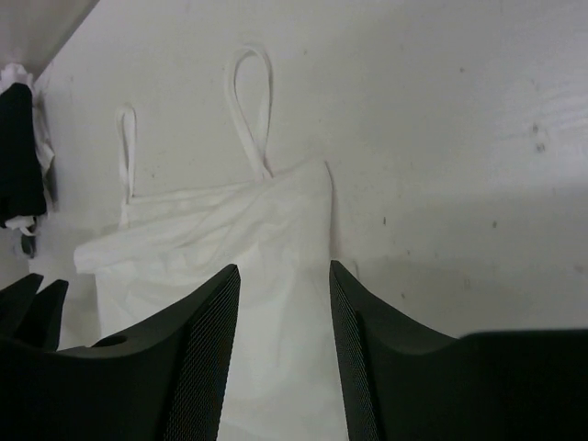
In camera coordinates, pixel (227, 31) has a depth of 10.0 inches.
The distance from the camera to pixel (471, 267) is 6.5 inches.
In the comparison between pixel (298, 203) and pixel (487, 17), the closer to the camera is pixel (487, 17).
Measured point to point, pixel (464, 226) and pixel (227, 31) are 8.2 inches apart.
